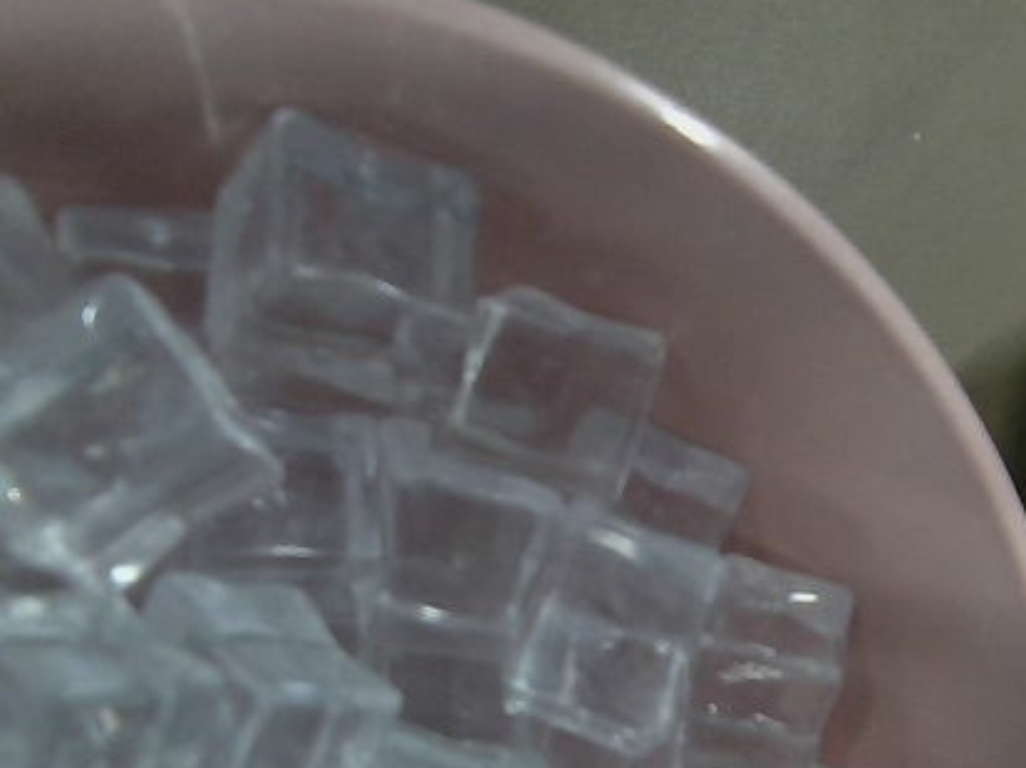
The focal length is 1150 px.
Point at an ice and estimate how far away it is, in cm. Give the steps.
Position in the image: (95, 439)
Opposite edges: (17, 337), (168, 549)
Span in the image = sqrt((168 - 17)**2 + (549 - 337)**2) = 260 px
Actual span ~ 2.5 cm
Distance from the camera = focal length * actual span / span in the image = 1150 * 2.5 / 260 = 11.1 cm
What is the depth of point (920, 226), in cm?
25.4
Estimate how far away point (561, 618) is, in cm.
14.0
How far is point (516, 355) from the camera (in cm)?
13.8
